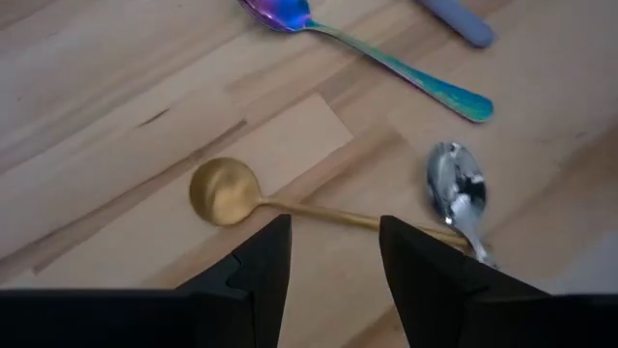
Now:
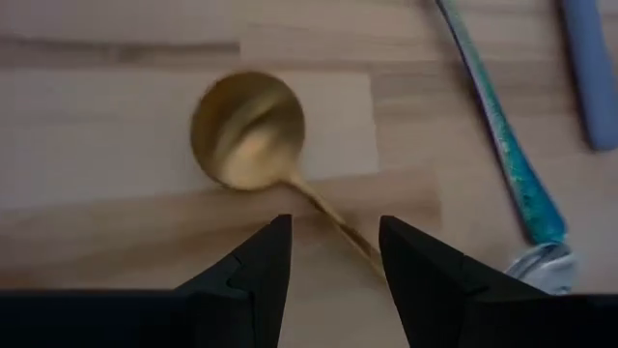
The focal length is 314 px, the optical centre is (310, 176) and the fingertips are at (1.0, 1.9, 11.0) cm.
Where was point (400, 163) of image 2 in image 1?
[363, 125]
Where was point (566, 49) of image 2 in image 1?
[424, 8]
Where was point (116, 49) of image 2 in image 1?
[191, 156]
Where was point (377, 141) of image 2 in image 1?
[343, 122]
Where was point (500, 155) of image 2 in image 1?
[419, 86]
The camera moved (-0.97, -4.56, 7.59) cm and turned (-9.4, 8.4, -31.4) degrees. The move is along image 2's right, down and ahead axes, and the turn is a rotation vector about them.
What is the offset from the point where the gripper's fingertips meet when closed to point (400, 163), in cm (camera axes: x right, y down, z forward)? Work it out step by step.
In image 1: (363, 125)
Lens distortion: small
With the camera's turn undone = (363, 125) rotated by (9.4, -8.4, 31.4) degrees = (352, 98)
Shift in y = 98 - 163 = -65 px
Pixels from centre = 98 - 176 = -78 px
Depth = (focal length * move down - pixels from centre * move ahead) / shift = (314 * (-4.56) - (-78) * 7.59) / (-65) = (-1431.84 - (-592.02)) / (-65) = -839.82 / (-65) = 12.9 cm
Right of the camera = (x - centre x) * depth / focal length = (400 - 310) * 12.9 / 314 = 3.7 cm
Down from the camera = (y - centre y) * depth / focal length = (163 - 176) * 12.9 / 314 = -0.5 cm
From the fingertips = (right, down, depth) - fingertips = (3.7, -0.5, 12.9) - (1.0, 1.9, 11.0) = (2.7, -2.4, 1.9) cm
Would the fingertips close on that exact spot? no
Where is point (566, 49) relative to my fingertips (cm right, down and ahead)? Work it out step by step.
In image 1: (424, 8)
Lens distortion: small
With the camera's turn undone = (424, 8) rotated by (9.4, -8.4, 31.4) degrees = (468, 29)
Shift in x = 468 - 566 = -98 px
Pixels from centre = 468 - 310 = 158 px
Depth = (focal length * move right - pixels from centre * move ahead) / shift = (314 * (-0.97) - 158 * 7.59) / (-98) = (-304.58 - 1199.22) / (-98) = -1503.8 / (-98) = 15.3 cm
Right of the camera ~ 12.6 cm
Down from the camera ~ -6.3 cm
From the fingertips = (right, down, depth) - fingertips = (12.6, -6.3, 15.3) - (1.0, 1.9, 11.0) = (11.6, -8.2, 4.3) cm
Would the fingertips close on that exact spot? no
